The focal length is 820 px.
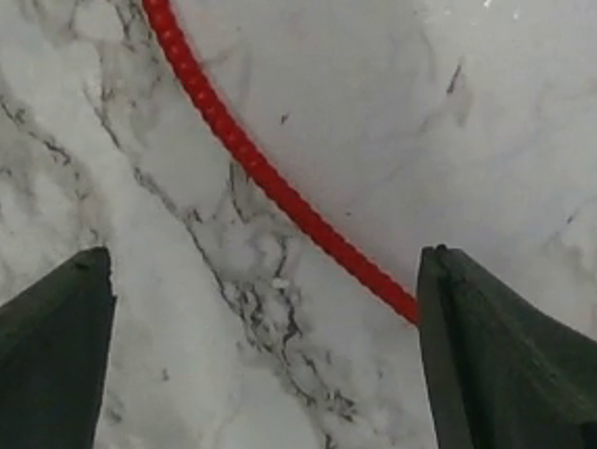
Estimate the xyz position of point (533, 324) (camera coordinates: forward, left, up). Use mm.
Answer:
(104, -29, -12)

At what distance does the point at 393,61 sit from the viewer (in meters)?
0.175

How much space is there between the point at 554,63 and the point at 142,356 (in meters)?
0.120

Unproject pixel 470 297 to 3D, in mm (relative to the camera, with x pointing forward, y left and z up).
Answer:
(115, -24, -10)

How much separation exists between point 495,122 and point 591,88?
22 mm

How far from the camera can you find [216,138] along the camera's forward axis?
0.596 ft

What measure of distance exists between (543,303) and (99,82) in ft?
0.387

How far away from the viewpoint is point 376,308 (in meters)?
0.202

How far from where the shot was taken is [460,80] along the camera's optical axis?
0.581 ft

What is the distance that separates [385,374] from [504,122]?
0.071 meters

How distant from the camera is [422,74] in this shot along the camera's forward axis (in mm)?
176

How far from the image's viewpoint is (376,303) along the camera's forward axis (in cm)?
20.1

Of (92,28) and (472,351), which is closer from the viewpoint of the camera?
(472,351)

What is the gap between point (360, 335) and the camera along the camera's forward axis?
20.5 centimetres

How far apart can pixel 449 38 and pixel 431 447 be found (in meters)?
0.110

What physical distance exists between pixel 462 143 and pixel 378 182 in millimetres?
21

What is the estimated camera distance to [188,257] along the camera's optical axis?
195 mm

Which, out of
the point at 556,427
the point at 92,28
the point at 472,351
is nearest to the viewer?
the point at 556,427

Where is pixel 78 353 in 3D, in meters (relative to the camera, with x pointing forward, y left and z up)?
(0.136, 0.036, -0.021)

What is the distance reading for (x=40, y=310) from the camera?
0.118 m

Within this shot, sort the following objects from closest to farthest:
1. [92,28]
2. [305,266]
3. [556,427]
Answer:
[556,427]
[92,28]
[305,266]
